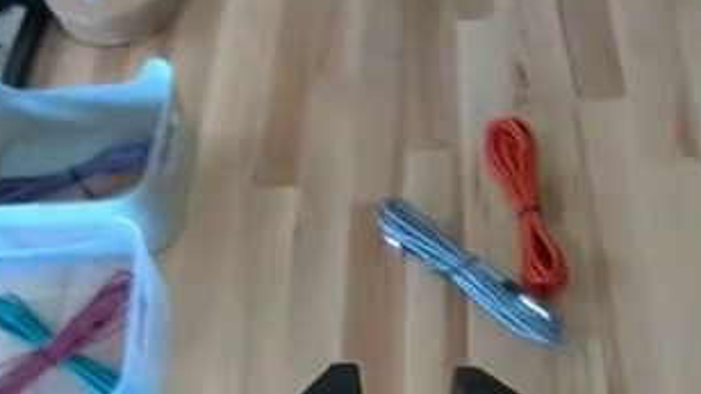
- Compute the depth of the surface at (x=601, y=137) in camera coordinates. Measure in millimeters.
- Roughly 589 millimeters.
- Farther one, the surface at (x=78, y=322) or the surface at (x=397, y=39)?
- The surface at (x=397, y=39).
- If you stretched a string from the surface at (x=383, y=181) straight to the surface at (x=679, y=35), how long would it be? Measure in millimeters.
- Roughly 282 millimeters.
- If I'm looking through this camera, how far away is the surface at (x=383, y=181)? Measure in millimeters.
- Roughly 595 millimeters.
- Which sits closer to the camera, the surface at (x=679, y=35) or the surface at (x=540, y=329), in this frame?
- The surface at (x=540, y=329).
